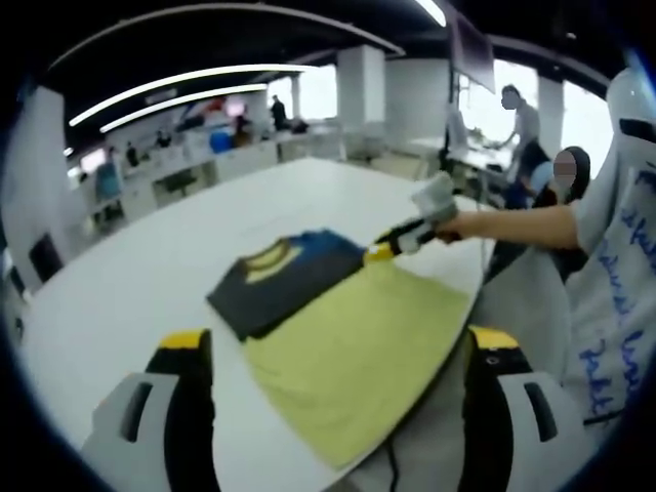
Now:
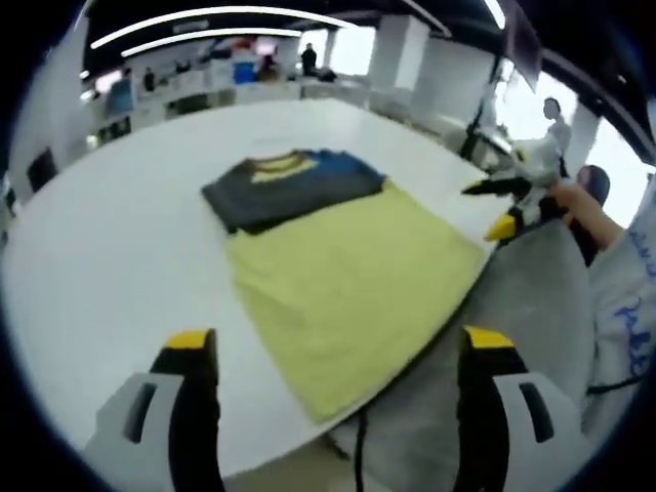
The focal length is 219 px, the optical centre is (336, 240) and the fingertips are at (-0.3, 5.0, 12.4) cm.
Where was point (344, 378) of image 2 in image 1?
[355, 435]
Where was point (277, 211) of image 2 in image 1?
[276, 312]
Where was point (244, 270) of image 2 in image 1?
[261, 372]
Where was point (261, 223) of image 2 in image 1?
[265, 327]
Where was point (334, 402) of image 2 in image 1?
[350, 452]
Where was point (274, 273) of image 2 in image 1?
[284, 370]
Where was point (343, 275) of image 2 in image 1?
[341, 358]
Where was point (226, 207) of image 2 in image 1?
[231, 315]
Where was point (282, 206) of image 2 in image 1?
[279, 305]
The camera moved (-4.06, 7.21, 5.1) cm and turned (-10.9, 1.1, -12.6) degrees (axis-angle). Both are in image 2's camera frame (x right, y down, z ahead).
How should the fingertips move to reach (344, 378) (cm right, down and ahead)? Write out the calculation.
Same point in image 1: (355, 435)
Lens distortion: too large to triangulate
Depth ≈ 17.2 cm
Right of the camera ≈ 0.8 cm
Down from the camera ≈ 12.8 cm
From the fingertips = (right, down, depth) - fingertips = (0.8, 12.8, 17.2) - (-0.3, 5.0, 12.4) = (1.1, 7.8, 4.8) cm
If I closed now, would that point be between the fingertips? no
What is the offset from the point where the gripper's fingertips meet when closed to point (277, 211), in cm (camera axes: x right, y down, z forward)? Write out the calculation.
Same point in image 1: (276, 312)
Lens distortion: too large to triangulate
Depth ≈ 30.7 cm
Right of the camera ≈ -8.5 cm
Down from the camera ≈ -4.1 cm
From the fingertips = (right, down, depth) - fingertips = (-8.5, -4.1, 30.7) - (-0.3, 5.0, 12.4) = (-8.2, -9.1, 18.3) cm
If I closed now, would that point be between the fingertips? no
